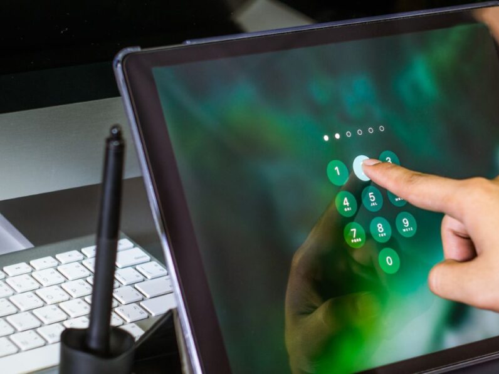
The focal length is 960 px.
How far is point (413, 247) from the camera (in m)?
0.685
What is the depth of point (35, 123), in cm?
82.2
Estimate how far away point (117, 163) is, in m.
0.559
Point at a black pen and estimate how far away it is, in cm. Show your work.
Pixel: (107, 244)
Endpoints: (98, 354), (116, 125)
Span in pixels = √((116 − 98)² + (354 − 125)²) = 230 px
True span ≈ 13.5 cm
Distance from the camera = focal length × true span / span in pixels = 960 × 13.5 / 230 = 56.3 cm
